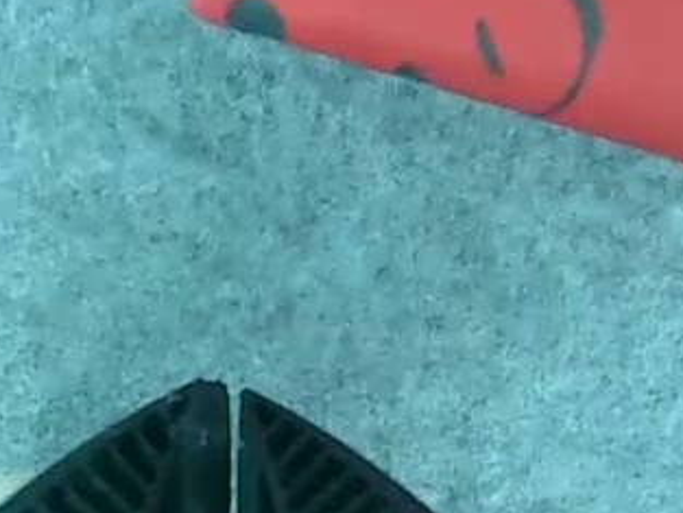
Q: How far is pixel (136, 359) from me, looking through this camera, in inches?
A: 9.0
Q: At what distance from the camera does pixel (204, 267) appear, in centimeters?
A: 22.3
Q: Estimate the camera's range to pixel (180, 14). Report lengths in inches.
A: 8.0
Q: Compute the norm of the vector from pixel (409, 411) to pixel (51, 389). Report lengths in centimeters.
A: 8.6
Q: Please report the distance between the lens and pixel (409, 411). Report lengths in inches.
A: 9.4
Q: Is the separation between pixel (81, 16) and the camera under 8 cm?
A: nope
